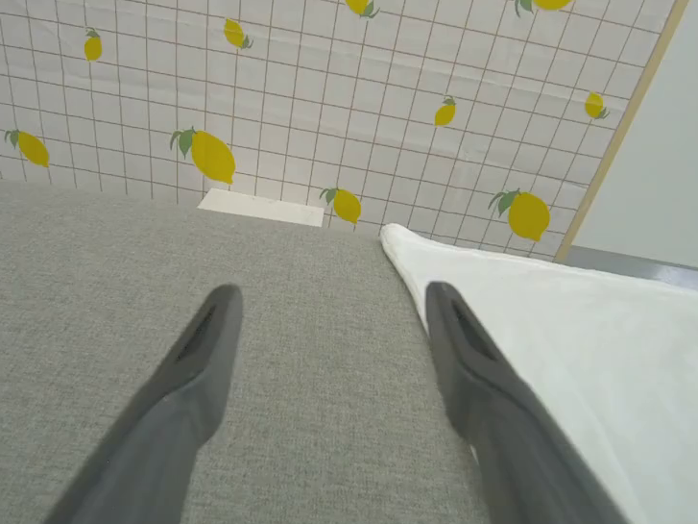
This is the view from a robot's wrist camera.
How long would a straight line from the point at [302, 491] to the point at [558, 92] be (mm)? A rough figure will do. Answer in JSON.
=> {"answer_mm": 788}
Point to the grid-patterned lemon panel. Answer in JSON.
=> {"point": [280, 81]}
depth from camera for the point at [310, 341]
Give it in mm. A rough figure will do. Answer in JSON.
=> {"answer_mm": 250}
